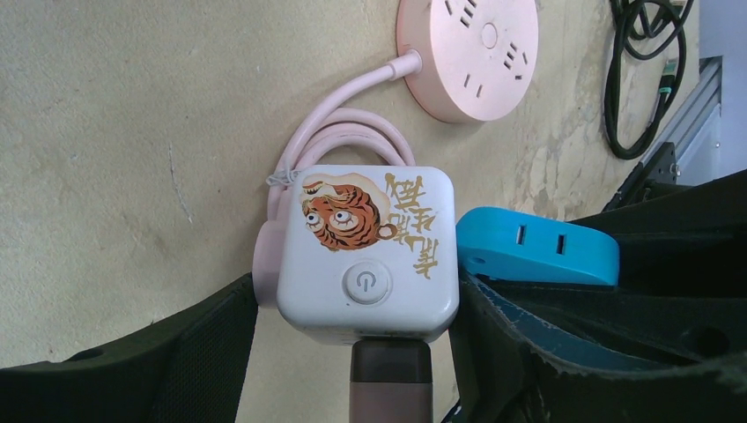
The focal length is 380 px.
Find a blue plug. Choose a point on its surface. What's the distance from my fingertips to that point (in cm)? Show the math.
Where the fingertips would meet: pixel (358, 277), depth ≈ 14.8 cm
Blue plug: pixel (520, 247), depth ≈ 12.4 cm
Ahead = object depth - fingertip depth = 12.4 - 14.8 = -2.4 cm
Right of the fingertips ≈ 5.4 cm
Down from the fingertips ≈ -1.4 cm
Total distance = sqrt(ahead^2 + right^2 + down^2) = sqrt((-2.4)^2 + 5.4^2 + (-1.4)^2) = 6.1 cm
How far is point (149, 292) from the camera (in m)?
0.166
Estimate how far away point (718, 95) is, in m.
0.579
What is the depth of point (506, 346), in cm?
8.9
